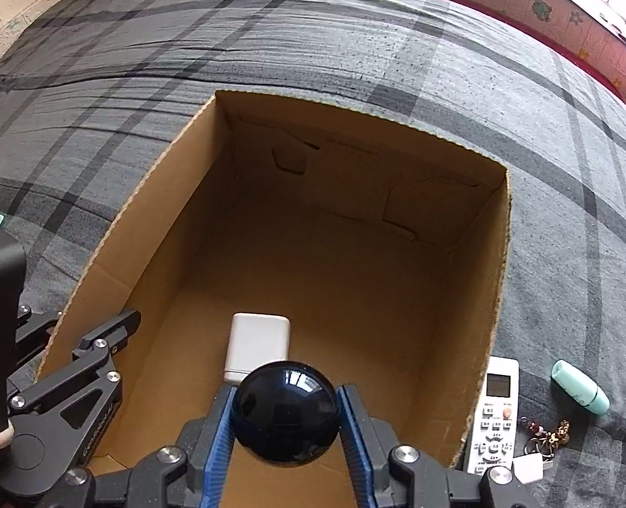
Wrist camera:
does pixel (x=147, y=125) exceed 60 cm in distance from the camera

no

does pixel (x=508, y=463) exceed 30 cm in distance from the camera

no

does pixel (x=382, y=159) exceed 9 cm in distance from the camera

yes

